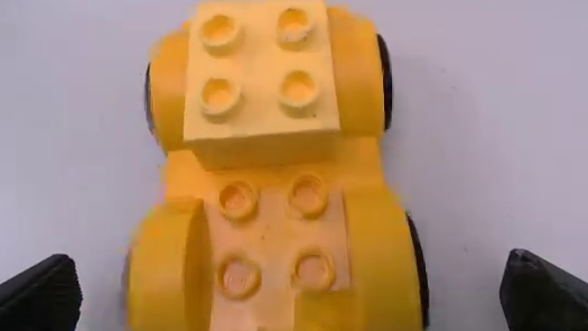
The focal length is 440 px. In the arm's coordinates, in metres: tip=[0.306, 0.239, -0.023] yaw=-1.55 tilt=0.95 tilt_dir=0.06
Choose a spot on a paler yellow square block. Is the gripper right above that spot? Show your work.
Paler yellow square block: at (262, 72)
Going straight down, the gripper lands at: (289, 277)
Offset right in the image: about -0.004 m
Offset up in the image: about 0.038 m
Image right, in the arm's axes = (cos(yaw), sin(yaw)) = (cos(-1.55), sin(-1.55)) = (0.021, -1.000)
Image up, in the arm's axes = (-sin(yaw), cos(yaw)) = (1.000, 0.021)
Move = offset right * image right + offset up * image up = -0.004 * (0.021, -1.000) + 0.038 * (1.000, 0.021) = (0.038, 0.005) m
Target = tip + move = (0.306, 0.239) + (0.038, 0.005) = (0.344, 0.244) m
Distance to move = sqrt(0.038^2 + 0.005^2) = 0.038 m
Lined up (within 0.02 m)? 0.038 >= 0.02, so no
